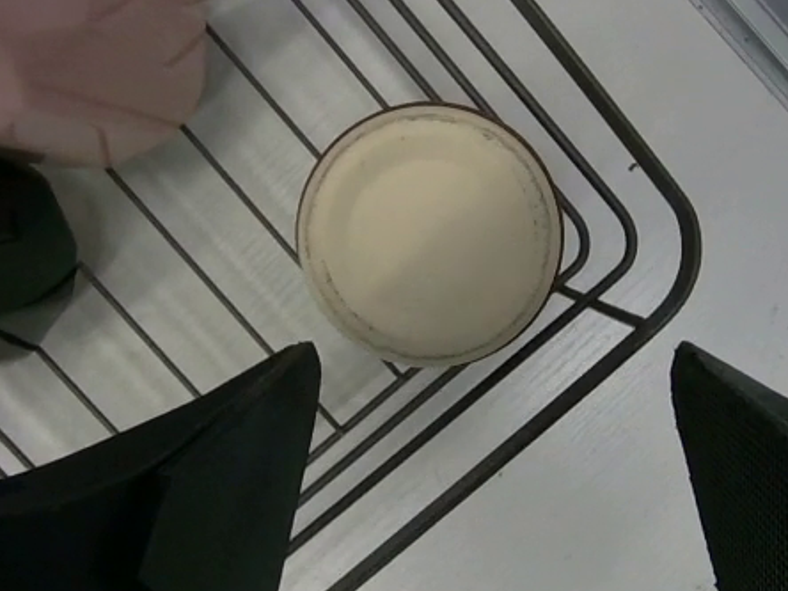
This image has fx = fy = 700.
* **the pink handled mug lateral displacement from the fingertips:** Left 10.2 cm.
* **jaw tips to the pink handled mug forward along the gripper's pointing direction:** 6.3 cm.
